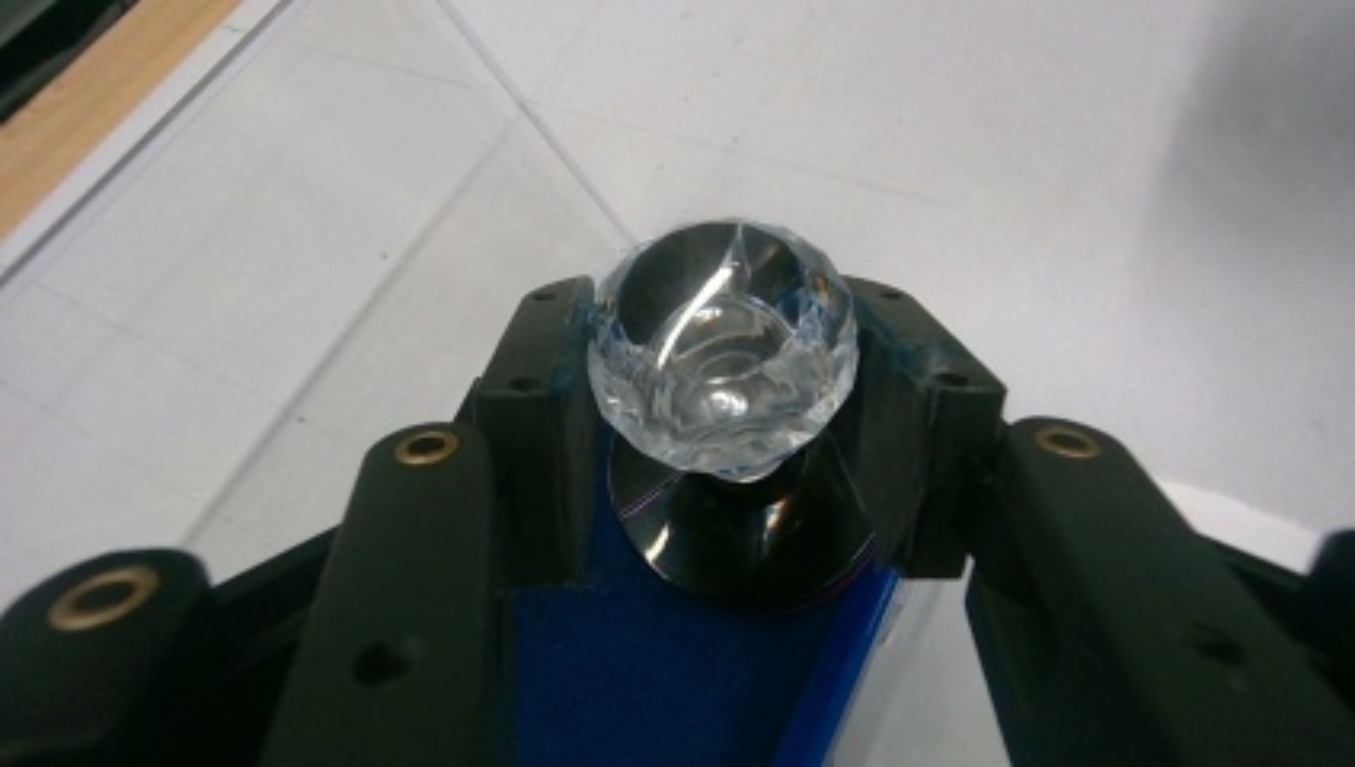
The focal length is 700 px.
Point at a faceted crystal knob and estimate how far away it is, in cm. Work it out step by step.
Location: (720, 353)
Opposite edges: (594, 322), (851, 374)
Apparent size = √((851 − 594)² + (374 − 322)²) = 262 px
True size ≈ 3.6 cm
Distance = focal length × true size / apparent size = 700 × 3.6 / 262 = 9.6 cm
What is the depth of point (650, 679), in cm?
12.8
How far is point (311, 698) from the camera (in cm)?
4.9
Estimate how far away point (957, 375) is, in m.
0.081
